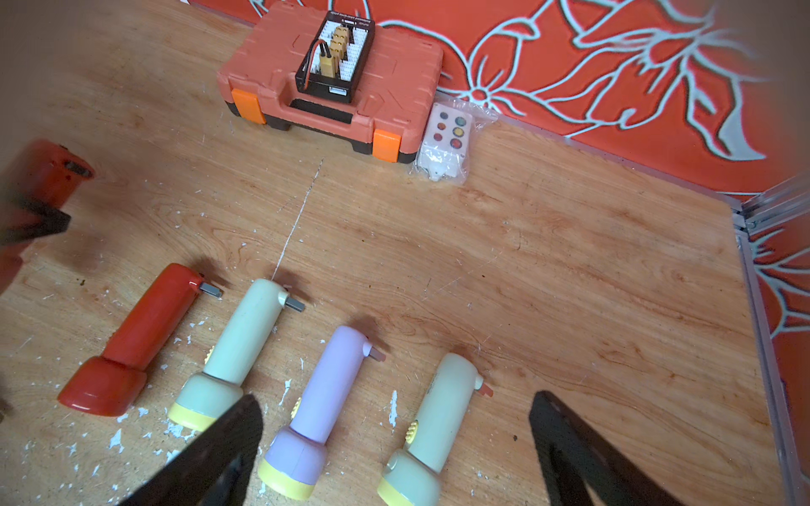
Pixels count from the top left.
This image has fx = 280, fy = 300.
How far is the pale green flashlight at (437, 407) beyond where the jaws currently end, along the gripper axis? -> Approx. 9.9 cm.
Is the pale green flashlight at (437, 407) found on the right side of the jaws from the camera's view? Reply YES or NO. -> YES
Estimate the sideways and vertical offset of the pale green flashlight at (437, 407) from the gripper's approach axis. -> 3.4 cm right, 13.7 cm down.
